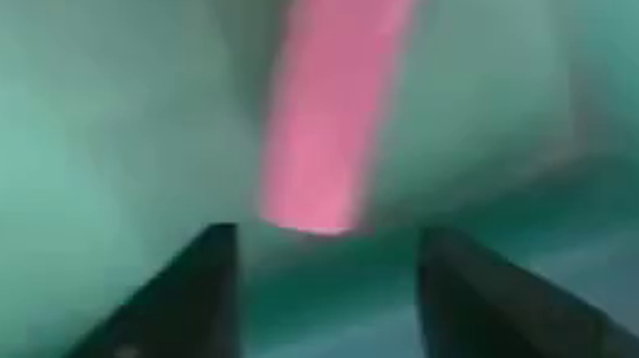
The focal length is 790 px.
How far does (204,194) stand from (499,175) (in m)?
0.059

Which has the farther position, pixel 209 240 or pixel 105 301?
pixel 105 301

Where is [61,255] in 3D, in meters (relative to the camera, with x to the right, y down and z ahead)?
(-0.053, 0.016, 0.161)

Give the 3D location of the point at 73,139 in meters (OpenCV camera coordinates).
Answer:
(-0.045, -0.007, 0.143)

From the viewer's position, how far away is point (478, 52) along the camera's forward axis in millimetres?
141

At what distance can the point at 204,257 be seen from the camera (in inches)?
3.63

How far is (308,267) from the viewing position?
0.168 meters

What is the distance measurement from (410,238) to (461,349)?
0.246ft

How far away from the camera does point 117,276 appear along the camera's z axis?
6.58 inches

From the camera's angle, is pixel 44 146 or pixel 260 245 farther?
pixel 260 245

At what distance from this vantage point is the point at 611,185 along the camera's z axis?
0.154 metres

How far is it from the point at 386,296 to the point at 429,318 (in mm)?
60

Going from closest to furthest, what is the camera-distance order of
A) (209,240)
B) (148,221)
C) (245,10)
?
(209,240)
(245,10)
(148,221)

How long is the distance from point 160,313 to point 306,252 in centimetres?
9.0

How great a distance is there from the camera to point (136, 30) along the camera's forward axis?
0.130 meters

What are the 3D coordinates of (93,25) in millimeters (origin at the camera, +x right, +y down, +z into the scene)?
(-38, -26, 128)

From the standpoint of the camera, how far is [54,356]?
18.1 centimetres

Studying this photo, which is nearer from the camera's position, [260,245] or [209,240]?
[209,240]

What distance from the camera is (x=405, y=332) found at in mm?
154

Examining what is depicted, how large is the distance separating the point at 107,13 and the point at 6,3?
0.016 m

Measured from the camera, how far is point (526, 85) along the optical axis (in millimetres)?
146

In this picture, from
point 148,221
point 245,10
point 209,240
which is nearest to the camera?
point 209,240

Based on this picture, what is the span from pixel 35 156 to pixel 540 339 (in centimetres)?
10.3
